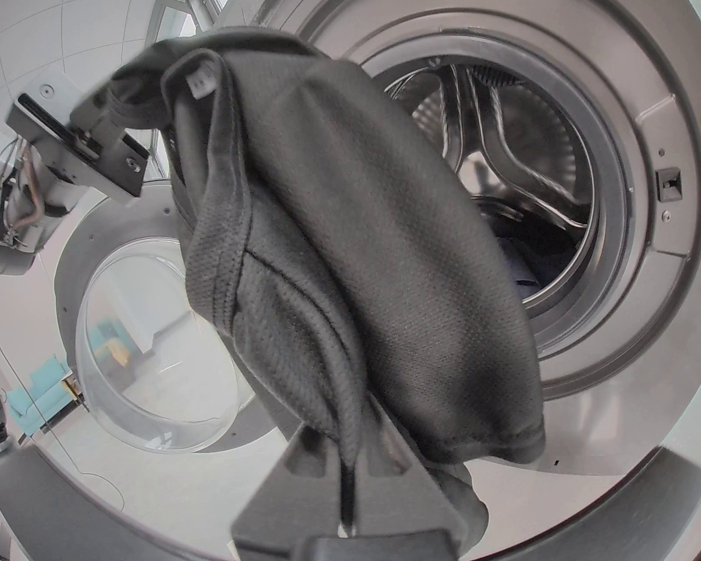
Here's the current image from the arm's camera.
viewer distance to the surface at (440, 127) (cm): 36.2
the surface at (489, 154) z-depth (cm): 32.5
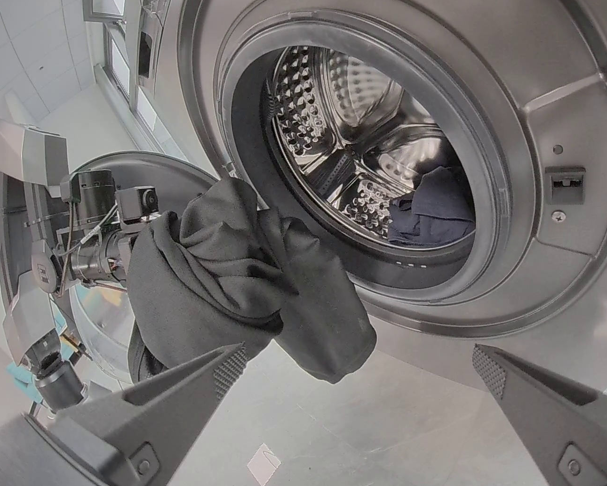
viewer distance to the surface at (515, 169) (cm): 9.4
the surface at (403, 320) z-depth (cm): 32.9
